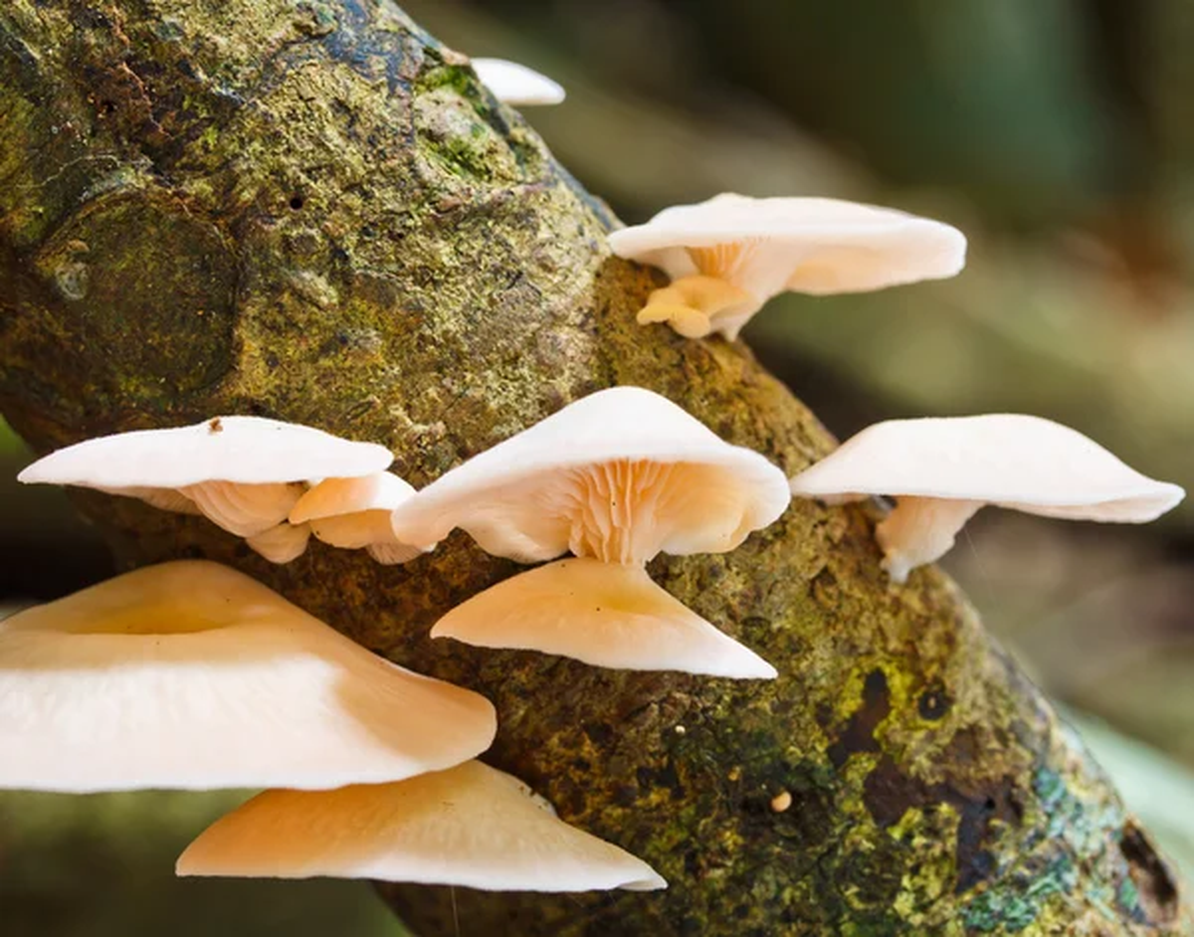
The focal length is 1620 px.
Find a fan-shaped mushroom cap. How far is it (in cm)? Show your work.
Location: (416, 838)
Edges: (194, 842), (663, 882)
Apparent size = √((663 - 194)² + (882 - 842)²) = 471 px
Physical size ≈ 5.3 cm
Depth = focal length · physical size / apparent size = 1620 · 5.3 / 471 = 18.2 cm
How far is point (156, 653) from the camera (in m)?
0.173
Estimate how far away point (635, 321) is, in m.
0.211
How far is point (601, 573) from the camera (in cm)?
18.3
